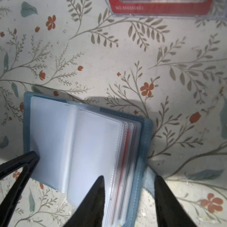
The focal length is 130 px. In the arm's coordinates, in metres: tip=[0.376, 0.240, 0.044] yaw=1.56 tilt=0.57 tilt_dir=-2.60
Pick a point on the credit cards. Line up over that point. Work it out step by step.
Credit cards: pixel (126, 149)
Going straight down, the gripper lands at: (138, 167)
Offset right in the image ≈ -0.008 m
Offset up in the image ≈ 0.018 m
Image right, in the arm's axes = (cos(yaw), sin(yaw)) = (cos(1.56), sin(1.56)) = (0.011, 1.000)
Image up, in the arm's axes = (-sin(yaw), cos(yaw)) = (-1.000, 0.011)
Move = offset right × image right + offset up × image up = -0.008 × (0.011, 1.000) + 0.018 × (-1.000, 0.011) = (-0.018, -0.008) m
Target = tip + move = (0.376, 0.240) + (-0.018, -0.008) = (0.358, 0.232) m
Length of the move = √((-0.018)² + (-0.008)²) = 0.01970 m
Lined up to begin with (within 0.02 m)? 0.01970 < 0.02, so yes
